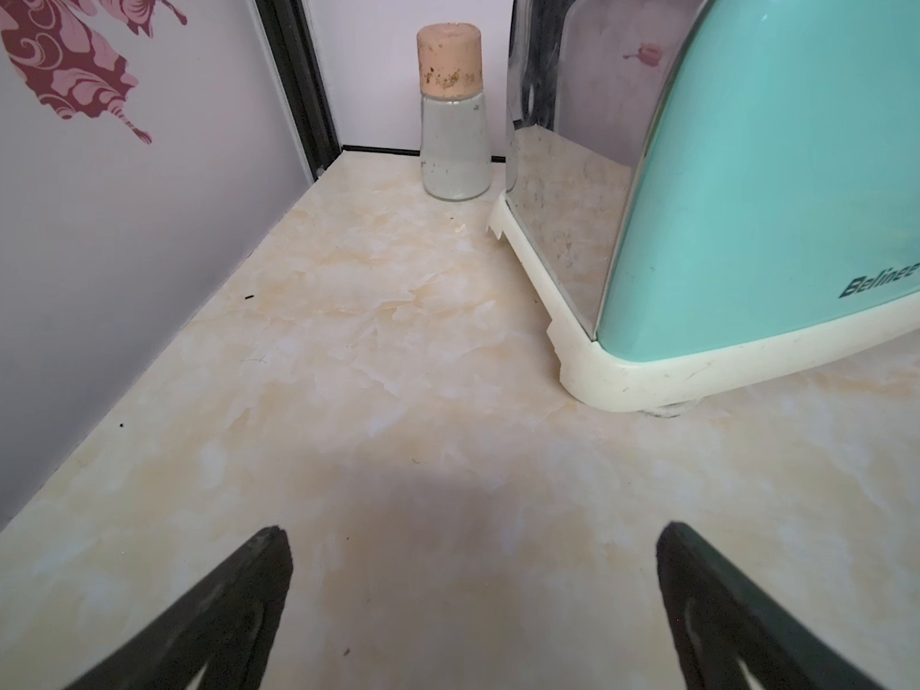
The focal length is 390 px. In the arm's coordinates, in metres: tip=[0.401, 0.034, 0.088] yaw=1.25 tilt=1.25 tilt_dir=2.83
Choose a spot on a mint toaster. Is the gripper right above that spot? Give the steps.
Mint toaster: at (807, 198)
Spot straight below the gripper: (472, 618)
Error right in the image ≈ 0.119 m
Error up in the image ≈ 0.093 m
Image right, in the arm's axes = (cos(yaw), sin(yaw)) = (cos(1.25), sin(1.25)) = (0.315, 0.949)
Image up, in the arm's axes = (-sin(yaw), cos(yaw)) = (-0.949, 0.315)
Move = error right * image right + error up * image up = 0.119 * (0.315, 0.949) + 0.093 * (-0.949, 0.315) = (-0.051, 0.142) m
Goal = tip + move = (0.401, 0.034) + (-0.051, 0.142) = (0.350, 0.176) m
Length of the move = sqrt((-0.051)^2 + 0.142^2) = 0.151 m
Lined up (within 0.02 m)? 0.151 >= 0.02, so no
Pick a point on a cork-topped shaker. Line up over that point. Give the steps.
Cork-topped shaker: at (452, 120)
Spot straight below the gripper: (472, 618)
Error right in the image ≈ -0.011 m
Error up in the image ≈ 0.312 m
Image right, in the arm's axes = (cos(yaw), sin(yaw)) = (cos(1.25), sin(1.25)) = (0.315, 0.949)
Image up, in the arm's axes = (-sin(yaw), cos(yaw)) = (-0.949, 0.315)
Move = error right * image right + error up * image up = -0.011 * (0.315, 0.949) + 0.312 * (-0.949, 0.315) = (-0.300, 0.088) m
Goal = tip + move = (0.401, 0.034) + (-0.300, 0.088) = (0.101, 0.122) m
Length of the move = sqrt((-0.300)^2 + 0.088^2) = 0.313 m
Lined up to begin with (within 0.02 m)? 0.313 >= 0.02, so no
